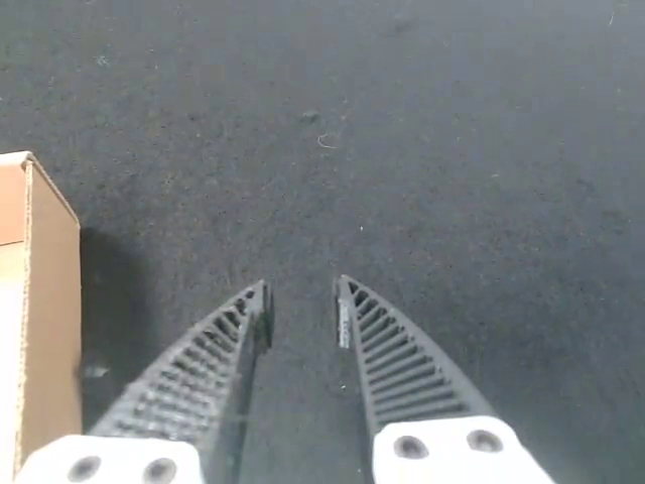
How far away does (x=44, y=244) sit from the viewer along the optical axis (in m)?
0.178

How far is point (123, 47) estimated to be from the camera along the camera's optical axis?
12.06 inches

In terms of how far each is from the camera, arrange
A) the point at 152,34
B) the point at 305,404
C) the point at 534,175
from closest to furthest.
1. the point at 305,404
2. the point at 534,175
3. the point at 152,34

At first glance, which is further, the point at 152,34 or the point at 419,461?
the point at 152,34

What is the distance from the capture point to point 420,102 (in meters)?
0.284

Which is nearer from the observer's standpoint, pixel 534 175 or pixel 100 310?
pixel 100 310

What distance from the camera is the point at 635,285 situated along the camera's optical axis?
0.216m

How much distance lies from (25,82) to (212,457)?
11.59 inches

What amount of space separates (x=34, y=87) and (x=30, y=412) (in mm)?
224

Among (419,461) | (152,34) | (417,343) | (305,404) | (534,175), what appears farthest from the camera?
(152,34)

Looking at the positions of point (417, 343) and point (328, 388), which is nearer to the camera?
point (417, 343)

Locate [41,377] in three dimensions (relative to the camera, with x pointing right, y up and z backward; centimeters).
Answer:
(-8.9, -4.6, -14.9)

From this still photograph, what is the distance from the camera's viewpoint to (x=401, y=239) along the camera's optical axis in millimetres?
228

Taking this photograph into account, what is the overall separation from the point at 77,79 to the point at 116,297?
0.530 feet

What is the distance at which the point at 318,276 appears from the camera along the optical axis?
0.216 metres

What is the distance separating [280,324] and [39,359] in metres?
0.091

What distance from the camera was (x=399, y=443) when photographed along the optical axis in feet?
0.259

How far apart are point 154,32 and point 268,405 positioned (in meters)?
0.264

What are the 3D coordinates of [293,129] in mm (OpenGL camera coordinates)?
(-13, 63, -268)

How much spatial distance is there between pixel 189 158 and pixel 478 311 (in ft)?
0.555

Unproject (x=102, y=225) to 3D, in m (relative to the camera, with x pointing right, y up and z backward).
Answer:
(-0.106, 0.006, -0.228)

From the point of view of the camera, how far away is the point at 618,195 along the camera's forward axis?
0.805 ft

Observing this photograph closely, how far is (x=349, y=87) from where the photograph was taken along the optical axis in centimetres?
29.1
